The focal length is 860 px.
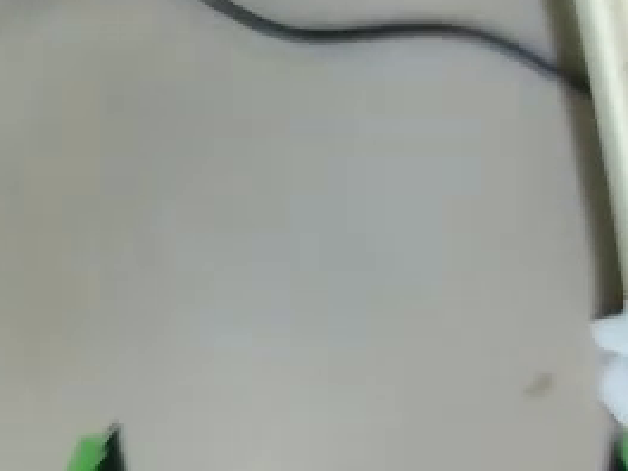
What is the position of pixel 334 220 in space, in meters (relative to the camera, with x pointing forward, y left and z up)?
(0.398, -0.009, 0.007)

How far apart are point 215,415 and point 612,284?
0.21m

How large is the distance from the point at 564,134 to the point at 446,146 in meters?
0.06

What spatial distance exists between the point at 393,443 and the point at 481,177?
142 millimetres

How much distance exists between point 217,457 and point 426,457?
0.11m

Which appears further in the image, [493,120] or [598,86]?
[493,120]

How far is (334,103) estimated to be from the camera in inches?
15.16

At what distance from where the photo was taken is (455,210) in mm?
407

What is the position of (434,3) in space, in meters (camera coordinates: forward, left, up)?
(0.382, -0.055, 0.106)

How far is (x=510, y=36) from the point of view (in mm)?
392

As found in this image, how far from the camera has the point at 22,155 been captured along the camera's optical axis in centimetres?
36.5

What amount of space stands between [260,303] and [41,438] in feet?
0.41

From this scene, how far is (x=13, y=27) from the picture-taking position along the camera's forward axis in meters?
0.35

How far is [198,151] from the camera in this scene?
1.244 ft

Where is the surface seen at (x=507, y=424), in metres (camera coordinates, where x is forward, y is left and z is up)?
(0.441, -0.102, -0.100)

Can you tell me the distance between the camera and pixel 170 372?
0.40 metres

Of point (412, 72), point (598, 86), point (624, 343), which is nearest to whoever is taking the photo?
point (598, 86)

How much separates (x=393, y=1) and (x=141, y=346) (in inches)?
7.74

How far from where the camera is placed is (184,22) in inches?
14.37

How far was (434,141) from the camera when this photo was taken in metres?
0.40

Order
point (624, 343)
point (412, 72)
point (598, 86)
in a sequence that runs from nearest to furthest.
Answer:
point (598, 86), point (412, 72), point (624, 343)

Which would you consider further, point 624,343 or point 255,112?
point 624,343
